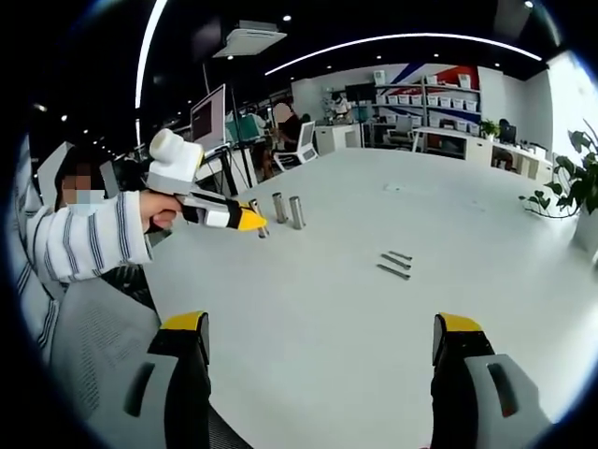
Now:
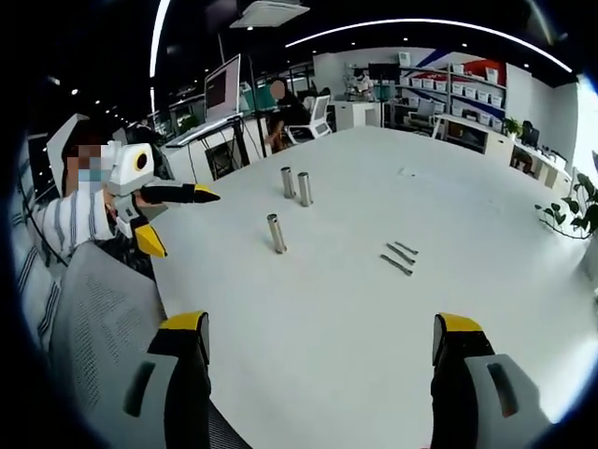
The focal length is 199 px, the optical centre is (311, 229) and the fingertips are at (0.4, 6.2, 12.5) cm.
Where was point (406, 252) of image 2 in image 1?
[401, 259]
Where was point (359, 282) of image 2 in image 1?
[358, 291]
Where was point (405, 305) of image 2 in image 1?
[406, 307]
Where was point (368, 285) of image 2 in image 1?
[368, 293]
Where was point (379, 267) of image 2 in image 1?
[376, 275]
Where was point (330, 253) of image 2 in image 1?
[326, 268]
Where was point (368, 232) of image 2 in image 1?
[362, 245]
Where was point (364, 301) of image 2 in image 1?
[366, 308]
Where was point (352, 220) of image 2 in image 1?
[345, 236]
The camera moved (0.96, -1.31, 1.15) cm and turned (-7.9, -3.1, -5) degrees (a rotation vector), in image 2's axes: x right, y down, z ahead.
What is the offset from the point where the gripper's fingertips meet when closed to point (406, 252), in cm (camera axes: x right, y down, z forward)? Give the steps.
Match in image 1: (401, 259)
Lens distortion: too large to triangulate
Estimated depth ~ 26.4 cm
Right of the camera ~ 13.8 cm
Down from the camera ~ 3.3 cm
From the fingertips = (right, down, depth) - fingertips = (13.8, 3.3, 26.4) - (0.4, 6.2, 12.5) = (13.4, -2.9, 13.9) cm
If I closed now, would that point be between the fingertips? no
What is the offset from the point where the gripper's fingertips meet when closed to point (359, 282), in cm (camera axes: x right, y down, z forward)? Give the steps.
Match in image 1: (358, 291)
Lens distortion: too large to triangulate
Estimated depth ~ 23.6 cm
Right of the camera ~ 5.9 cm
Down from the camera ~ 6.5 cm
From the fingertips = (right, down, depth) - fingertips = (5.9, 6.5, 23.6) - (0.4, 6.2, 12.5) = (5.5, 0.3, 11.1) cm
If I closed now, would that point be between the fingertips? no
